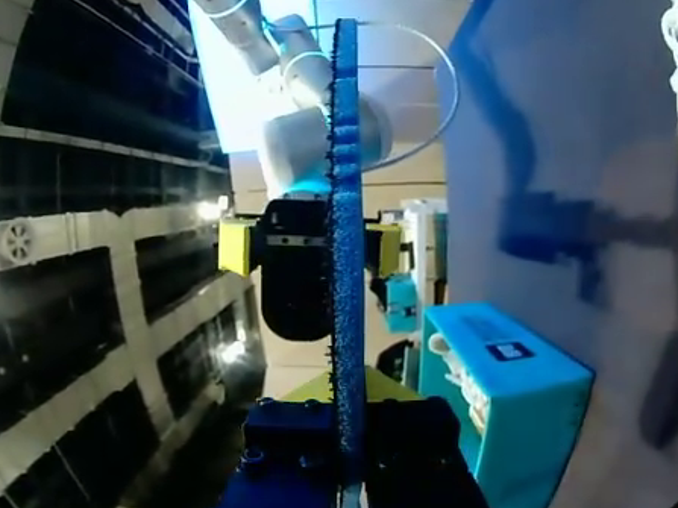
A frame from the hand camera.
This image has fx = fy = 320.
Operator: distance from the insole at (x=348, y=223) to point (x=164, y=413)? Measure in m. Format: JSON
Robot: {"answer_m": 5.25}
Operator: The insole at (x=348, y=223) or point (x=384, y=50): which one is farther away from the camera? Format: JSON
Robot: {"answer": "point (x=384, y=50)"}
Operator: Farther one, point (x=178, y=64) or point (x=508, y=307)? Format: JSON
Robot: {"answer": "point (x=178, y=64)"}
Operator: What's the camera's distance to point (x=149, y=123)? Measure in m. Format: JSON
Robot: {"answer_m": 3.87}
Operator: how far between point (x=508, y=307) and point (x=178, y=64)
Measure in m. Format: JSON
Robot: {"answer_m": 5.89}
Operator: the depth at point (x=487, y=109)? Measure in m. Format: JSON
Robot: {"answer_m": 0.53}
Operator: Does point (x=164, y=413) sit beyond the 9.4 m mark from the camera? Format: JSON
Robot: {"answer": false}
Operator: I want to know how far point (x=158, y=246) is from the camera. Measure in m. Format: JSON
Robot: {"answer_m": 4.24}
